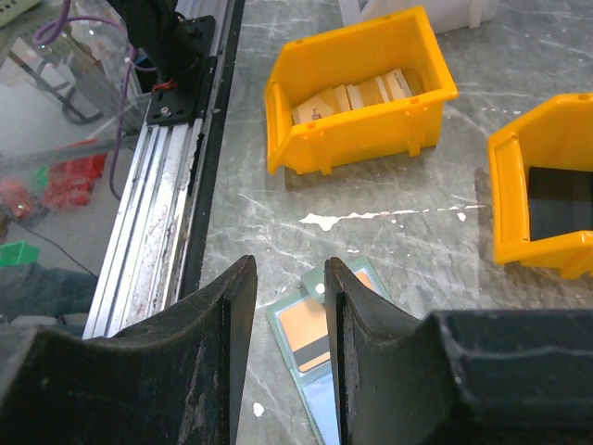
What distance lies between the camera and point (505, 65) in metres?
0.39

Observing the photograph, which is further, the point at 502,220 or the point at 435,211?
the point at 435,211

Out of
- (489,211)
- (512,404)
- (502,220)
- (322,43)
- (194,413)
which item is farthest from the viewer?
(322,43)

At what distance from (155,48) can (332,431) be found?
46.5 cm

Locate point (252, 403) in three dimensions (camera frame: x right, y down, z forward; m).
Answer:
(-0.043, 0.155, 0.305)

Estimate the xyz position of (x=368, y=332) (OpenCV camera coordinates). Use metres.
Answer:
(0.013, 0.022, 0.072)

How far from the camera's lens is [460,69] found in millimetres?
400

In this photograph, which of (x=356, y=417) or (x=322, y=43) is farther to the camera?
(x=322, y=43)

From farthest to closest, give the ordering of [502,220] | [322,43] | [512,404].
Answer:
[322,43]
[502,220]
[512,404]

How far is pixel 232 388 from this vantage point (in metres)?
0.10

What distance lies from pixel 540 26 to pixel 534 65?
0.191 ft

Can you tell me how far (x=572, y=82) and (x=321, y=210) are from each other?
0.923 ft

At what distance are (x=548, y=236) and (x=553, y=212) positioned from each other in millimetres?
23

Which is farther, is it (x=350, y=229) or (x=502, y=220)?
(x=350, y=229)

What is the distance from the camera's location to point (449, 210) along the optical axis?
1.098 feet

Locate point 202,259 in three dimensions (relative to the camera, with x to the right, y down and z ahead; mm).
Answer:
(-107, 42, 386)

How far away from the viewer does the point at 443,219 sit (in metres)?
0.33

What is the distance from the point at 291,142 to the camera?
327 millimetres

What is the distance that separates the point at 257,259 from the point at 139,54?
1.305 ft

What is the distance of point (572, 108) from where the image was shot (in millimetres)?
268

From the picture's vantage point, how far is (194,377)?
0.244 ft

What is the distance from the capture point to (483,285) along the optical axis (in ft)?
0.98

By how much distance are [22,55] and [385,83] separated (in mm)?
804
